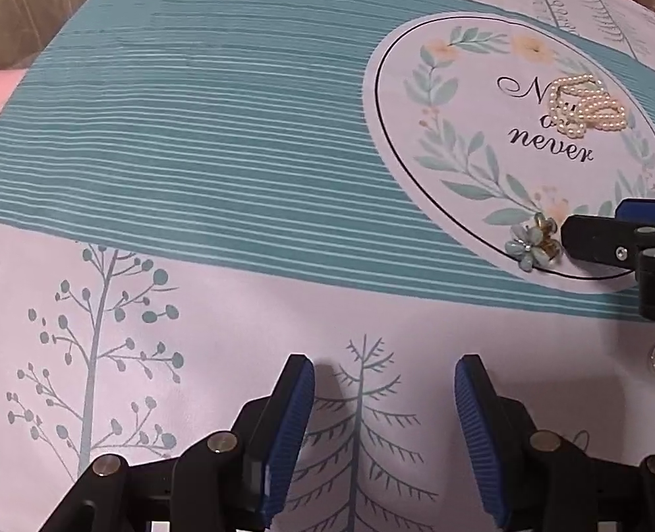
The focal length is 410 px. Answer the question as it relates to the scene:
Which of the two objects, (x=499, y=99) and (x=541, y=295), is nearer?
(x=541, y=295)

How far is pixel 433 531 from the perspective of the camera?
11.4 cm

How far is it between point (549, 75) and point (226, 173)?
0.20 metres

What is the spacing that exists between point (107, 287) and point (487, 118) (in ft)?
0.63

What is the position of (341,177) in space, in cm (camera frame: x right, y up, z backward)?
(0.5, 3.7, -16.6)

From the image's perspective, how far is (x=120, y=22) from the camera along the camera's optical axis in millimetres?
212

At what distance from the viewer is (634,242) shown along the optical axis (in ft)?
0.34

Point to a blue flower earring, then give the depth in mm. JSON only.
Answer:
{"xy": [536, 246], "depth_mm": 155}

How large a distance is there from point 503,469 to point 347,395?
72 millimetres

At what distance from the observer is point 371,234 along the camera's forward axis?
15.6 centimetres

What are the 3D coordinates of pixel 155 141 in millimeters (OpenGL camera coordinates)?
(-82, 57, -171)

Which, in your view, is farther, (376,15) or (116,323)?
(376,15)

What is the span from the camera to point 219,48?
0.20 meters

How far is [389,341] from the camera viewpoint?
14.0 centimetres

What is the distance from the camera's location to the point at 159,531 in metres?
0.11

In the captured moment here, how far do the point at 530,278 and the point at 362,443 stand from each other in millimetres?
93

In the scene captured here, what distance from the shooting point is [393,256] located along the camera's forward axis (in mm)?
153

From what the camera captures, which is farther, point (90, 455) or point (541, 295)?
point (541, 295)

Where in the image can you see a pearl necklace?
[587,103]
